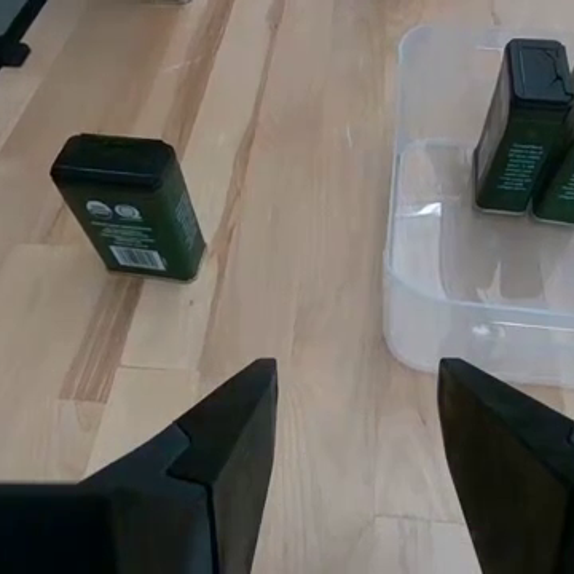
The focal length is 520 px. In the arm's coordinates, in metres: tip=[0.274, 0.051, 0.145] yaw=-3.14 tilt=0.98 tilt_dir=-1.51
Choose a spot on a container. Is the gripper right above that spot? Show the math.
Container: pixel (477, 286)
Spot straight below the gripper: (359, 522)
Gap right in the image ~ 0.075 m
Gap up in the image ~ 0.126 m
Image right, in the arm's axes = (cos(yaw), sin(yaw)) = (cos(-3.14), sin(-3.14)) = (-1.000, -0.002)
Image up, in the arm's axes = (-sin(yaw), cos(yaw)) = (0.002, -1.000)
Move = gap right * image right + gap up * image up = 0.075 * (-1.000, -0.002) + 0.126 * (0.002, -1.000) = (-0.075, -0.126) m
New position = tip + move = (0.274, 0.051) + (-0.075, -0.126) = (0.199, -0.075) m
Distance to move = sqrt((-0.075)**2 + (-0.126)**2) = 0.147 m
Lined up (within 0.02 m)? 0.147 >= 0.02, so no
